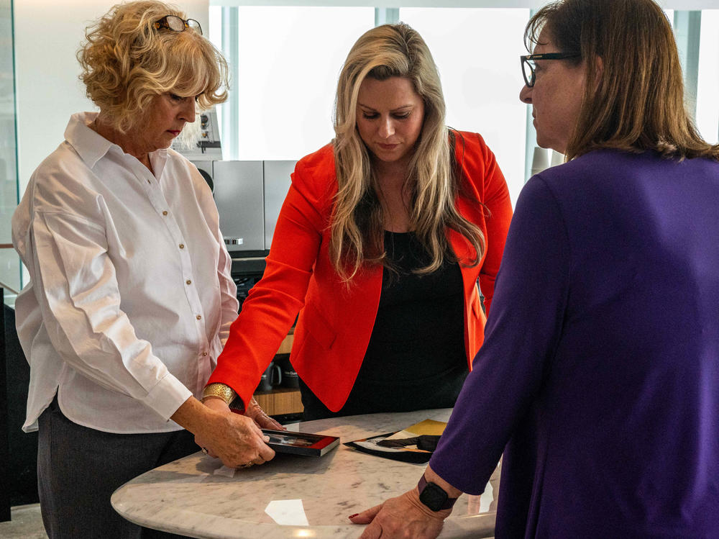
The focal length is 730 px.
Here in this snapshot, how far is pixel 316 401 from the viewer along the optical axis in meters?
1.84

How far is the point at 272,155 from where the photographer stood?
6055 mm

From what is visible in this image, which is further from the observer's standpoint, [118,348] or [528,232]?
[118,348]

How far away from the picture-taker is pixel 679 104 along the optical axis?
1023 millimetres

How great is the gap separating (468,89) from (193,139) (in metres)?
4.89

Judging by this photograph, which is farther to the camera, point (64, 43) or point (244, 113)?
point (244, 113)

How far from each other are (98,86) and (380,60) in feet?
2.04

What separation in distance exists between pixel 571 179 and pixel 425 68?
2.93 ft

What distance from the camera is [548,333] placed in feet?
3.13

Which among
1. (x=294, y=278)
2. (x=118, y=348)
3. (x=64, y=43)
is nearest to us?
(x=118, y=348)

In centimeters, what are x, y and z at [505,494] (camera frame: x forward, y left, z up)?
(107, -21, -33)

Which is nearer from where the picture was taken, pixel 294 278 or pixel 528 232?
pixel 528 232

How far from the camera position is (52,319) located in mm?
1361

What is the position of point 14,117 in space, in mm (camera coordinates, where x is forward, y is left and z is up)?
(2619, 1239, 545)

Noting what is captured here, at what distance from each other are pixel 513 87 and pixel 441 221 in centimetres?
499

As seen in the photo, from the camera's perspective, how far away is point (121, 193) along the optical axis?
1.48 meters

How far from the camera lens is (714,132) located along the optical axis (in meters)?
6.77

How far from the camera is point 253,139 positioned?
6012 mm

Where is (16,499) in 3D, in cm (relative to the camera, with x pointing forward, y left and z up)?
(352, 165, -111)

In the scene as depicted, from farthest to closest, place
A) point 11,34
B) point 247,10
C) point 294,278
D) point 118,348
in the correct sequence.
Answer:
1. point 247,10
2. point 11,34
3. point 294,278
4. point 118,348

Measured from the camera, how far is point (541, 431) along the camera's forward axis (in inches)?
39.4

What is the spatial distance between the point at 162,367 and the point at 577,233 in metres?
0.81

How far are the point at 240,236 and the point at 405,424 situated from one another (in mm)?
2766
